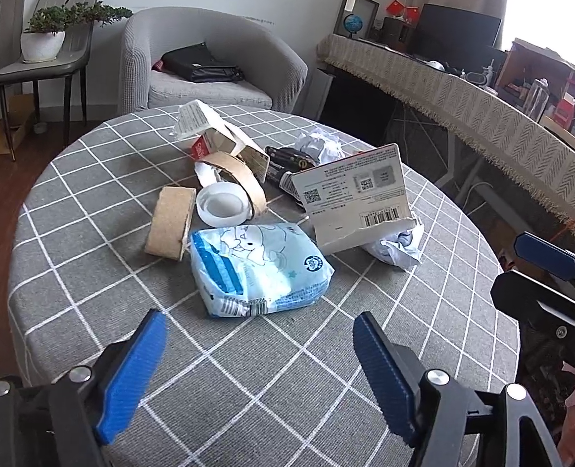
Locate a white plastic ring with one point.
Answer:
(223, 204)

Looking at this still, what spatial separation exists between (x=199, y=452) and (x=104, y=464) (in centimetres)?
7.5

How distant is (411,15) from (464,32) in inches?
18.48

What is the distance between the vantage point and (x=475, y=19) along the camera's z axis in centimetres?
98.2

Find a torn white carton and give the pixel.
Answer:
(211, 129)

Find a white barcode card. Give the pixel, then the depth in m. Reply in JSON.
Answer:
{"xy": [355, 204], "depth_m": 0.212}

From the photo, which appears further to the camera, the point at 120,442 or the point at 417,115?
the point at 417,115

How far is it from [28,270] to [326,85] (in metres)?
1.591

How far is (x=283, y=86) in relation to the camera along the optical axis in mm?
1087

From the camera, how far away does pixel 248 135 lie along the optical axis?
13.92 inches

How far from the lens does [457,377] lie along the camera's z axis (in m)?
0.163

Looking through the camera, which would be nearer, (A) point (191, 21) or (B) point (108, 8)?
(B) point (108, 8)

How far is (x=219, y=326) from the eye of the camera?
0.151m

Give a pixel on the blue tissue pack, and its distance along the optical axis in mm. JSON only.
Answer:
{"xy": [258, 271], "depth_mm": 164}

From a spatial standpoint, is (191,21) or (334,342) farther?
(191,21)

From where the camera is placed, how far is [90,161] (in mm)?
225

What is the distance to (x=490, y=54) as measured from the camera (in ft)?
3.087

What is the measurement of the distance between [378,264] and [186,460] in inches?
7.48

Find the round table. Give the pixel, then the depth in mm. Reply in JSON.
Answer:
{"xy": [73, 301], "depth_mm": 130}

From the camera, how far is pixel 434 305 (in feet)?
0.698

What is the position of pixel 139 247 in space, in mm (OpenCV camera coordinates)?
(-92, 9, 174)

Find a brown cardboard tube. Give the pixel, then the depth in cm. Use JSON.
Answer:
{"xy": [170, 224], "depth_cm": 16.1}

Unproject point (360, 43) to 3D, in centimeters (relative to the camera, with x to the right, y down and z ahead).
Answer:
(37.8, -91.8, 124.2)
